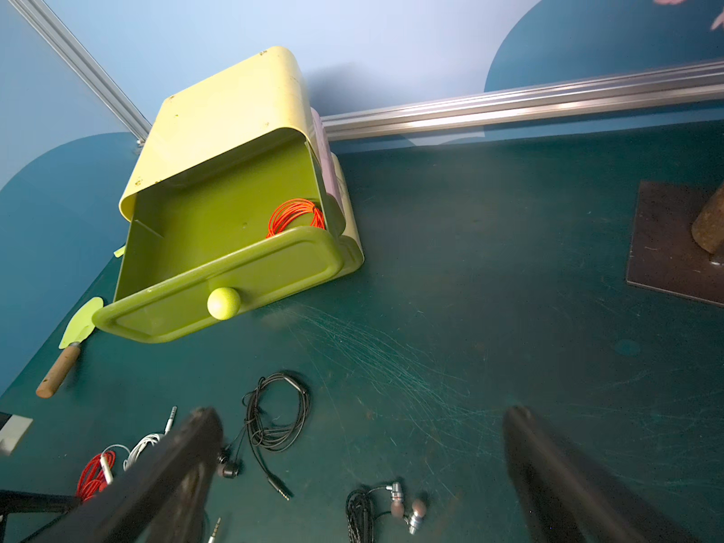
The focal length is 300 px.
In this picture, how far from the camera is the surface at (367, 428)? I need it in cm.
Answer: Estimated at 32.8 cm.
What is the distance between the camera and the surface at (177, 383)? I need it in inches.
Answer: Close to 17.1 in.
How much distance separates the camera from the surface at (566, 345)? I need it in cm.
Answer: Roughly 31.6 cm.
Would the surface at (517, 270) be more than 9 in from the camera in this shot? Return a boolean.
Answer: True
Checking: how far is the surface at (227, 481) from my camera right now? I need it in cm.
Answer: 34.1 cm.
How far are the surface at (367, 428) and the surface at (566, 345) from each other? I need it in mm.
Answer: They're about 217 mm apart.
